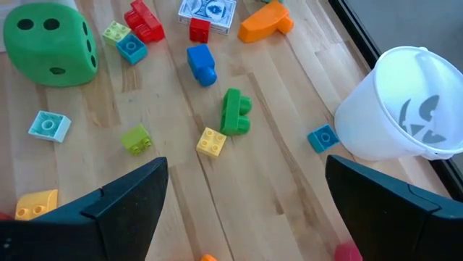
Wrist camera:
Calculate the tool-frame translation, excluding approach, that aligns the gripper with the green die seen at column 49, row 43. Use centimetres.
left by 22.6 cm / up by 5.3 cm
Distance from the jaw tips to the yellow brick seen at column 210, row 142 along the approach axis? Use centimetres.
20.0 cm
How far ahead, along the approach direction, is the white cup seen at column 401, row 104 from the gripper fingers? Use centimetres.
27.4 cm
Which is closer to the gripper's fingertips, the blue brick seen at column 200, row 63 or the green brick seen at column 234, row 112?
the green brick
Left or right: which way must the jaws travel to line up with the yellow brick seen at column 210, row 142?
left
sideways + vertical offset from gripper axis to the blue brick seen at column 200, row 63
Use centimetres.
left by 5.7 cm / up by 2.4 cm
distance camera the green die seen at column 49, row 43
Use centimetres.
27.7 cm
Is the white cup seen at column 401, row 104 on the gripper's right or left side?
right
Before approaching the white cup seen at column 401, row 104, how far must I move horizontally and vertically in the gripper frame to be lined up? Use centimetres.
right by 26.4 cm / down by 3.9 cm
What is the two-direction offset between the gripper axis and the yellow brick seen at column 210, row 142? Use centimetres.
left by 3.9 cm / down by 7.4 cm
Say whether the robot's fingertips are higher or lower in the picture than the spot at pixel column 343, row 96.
lower
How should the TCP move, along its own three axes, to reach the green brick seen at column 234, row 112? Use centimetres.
left by 0.7 cm / down by 3.9 cm / forward by 22.4 cm
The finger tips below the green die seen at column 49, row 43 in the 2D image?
yes
